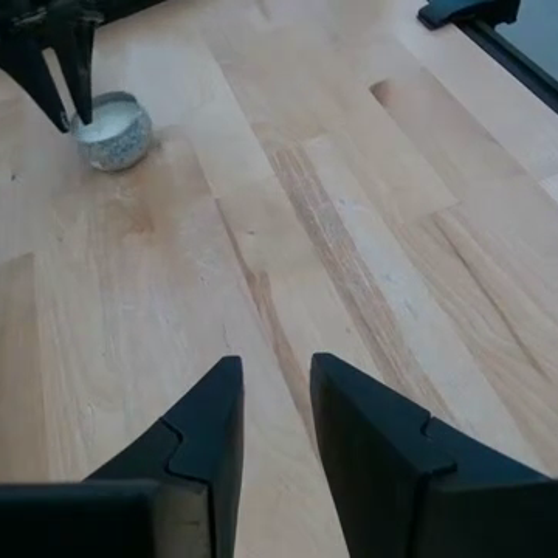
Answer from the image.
Can I get the width of the pale round dish at pixel [113, 138]?
[1] 11.7 cm
[2] 2.8 cm
[3] 5.7 cm
[4] 23.7 cm
[3] 5.7 cm
What depth does the camera see the pale round dish at pixel [113, 138] at?
[1] 58.9 cm
[2] 24.0 cm
[3] 37.6 cm
[3] 37.6 cm
